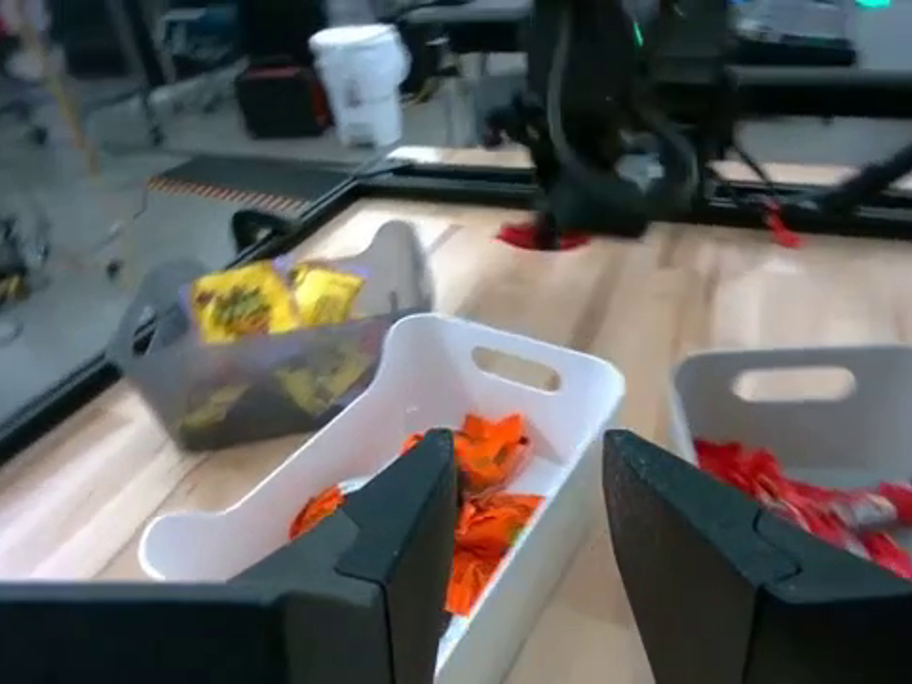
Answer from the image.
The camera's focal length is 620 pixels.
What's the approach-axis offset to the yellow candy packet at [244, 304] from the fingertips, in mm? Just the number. 302
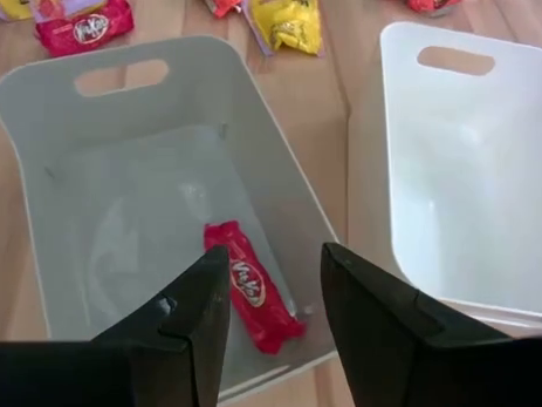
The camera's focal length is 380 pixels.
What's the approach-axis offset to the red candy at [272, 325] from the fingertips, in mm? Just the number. 82
